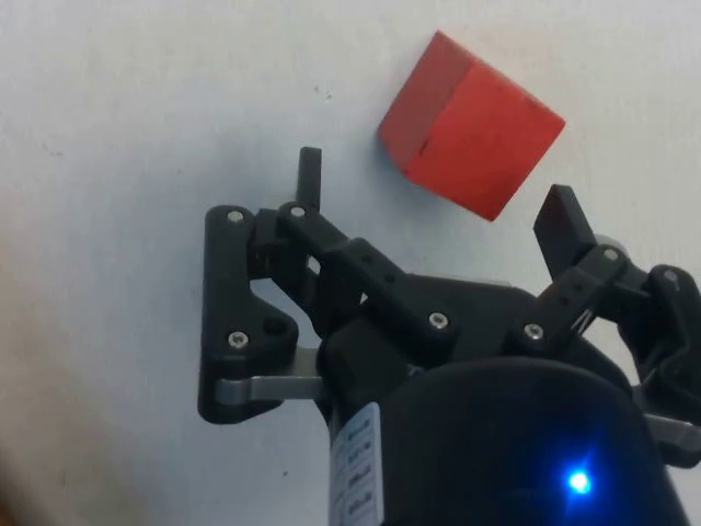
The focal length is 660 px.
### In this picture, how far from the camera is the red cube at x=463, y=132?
The camera is 24.9 centimeters from the red cube at x=463, y=132.

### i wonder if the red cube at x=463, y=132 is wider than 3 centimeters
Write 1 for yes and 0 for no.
1

